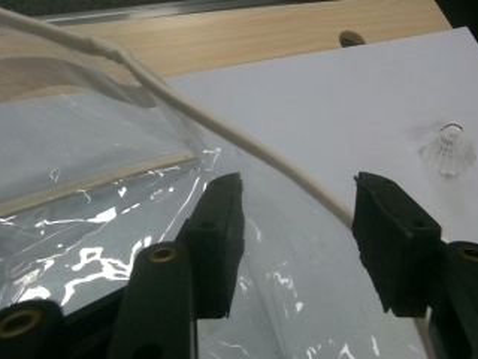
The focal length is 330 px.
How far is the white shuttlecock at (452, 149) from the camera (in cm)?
44.0
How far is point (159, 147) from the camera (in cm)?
32.8
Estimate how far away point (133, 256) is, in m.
0.289
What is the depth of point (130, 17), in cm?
39.3
